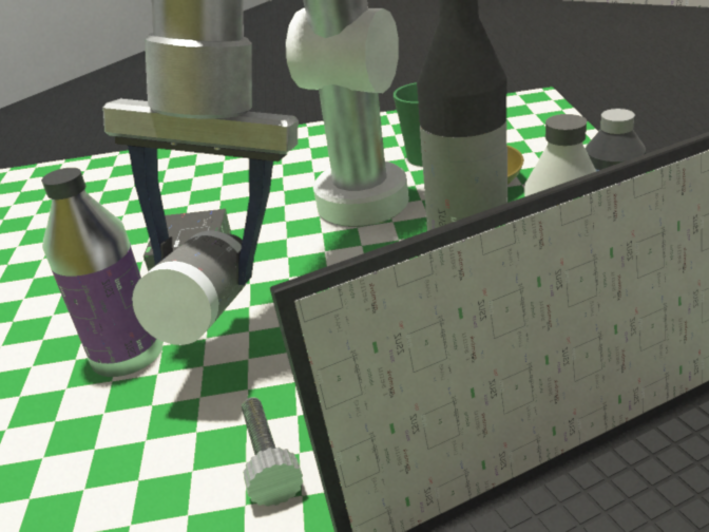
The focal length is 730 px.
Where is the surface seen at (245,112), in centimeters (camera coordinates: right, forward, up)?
(-7.9, 53.2, 11.2)

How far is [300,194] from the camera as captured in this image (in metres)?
0.887

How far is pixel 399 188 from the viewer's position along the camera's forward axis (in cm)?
80.1

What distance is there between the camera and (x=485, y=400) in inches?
17.32

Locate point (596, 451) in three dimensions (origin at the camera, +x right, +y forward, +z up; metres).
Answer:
(0.163, 0.490, -0.125)

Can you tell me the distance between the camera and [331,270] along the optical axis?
37.3cm

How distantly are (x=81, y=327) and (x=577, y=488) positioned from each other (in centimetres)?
40.9

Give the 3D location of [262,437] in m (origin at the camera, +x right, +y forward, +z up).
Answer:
(-0.065, 0.518, -0.121)

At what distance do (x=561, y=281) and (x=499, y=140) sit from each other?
0.720 ft

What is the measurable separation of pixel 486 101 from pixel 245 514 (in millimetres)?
367

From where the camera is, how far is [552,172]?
21.65 inches

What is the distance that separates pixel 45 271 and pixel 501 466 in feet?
1.845

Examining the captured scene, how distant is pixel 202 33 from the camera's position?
49.3 cm

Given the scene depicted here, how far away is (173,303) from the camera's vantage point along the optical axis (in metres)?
0.534

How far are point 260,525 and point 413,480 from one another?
119 mm

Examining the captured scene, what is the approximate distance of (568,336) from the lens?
0.451 metres

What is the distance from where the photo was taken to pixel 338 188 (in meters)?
0.812
